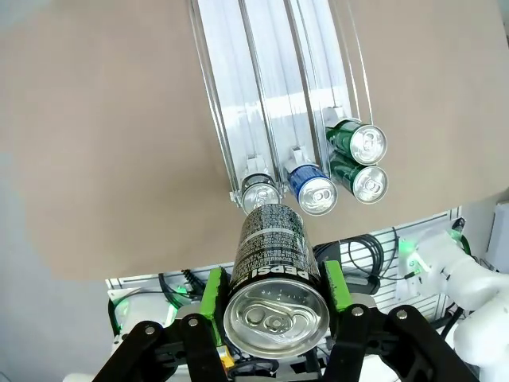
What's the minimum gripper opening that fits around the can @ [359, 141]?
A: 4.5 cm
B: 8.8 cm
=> A
